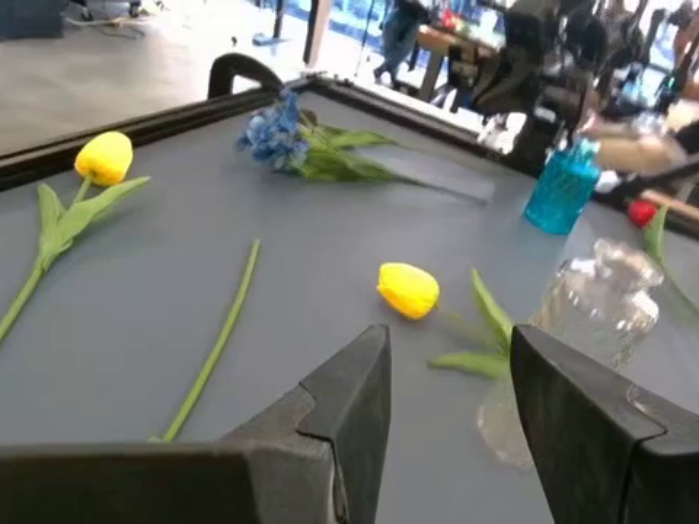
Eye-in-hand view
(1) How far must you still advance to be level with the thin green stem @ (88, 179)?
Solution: around 26.0 cm
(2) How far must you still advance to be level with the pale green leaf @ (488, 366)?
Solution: around 19.3 cm
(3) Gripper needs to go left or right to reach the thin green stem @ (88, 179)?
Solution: left
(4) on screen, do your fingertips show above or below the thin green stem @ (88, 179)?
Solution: below
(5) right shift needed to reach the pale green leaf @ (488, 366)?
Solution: yep
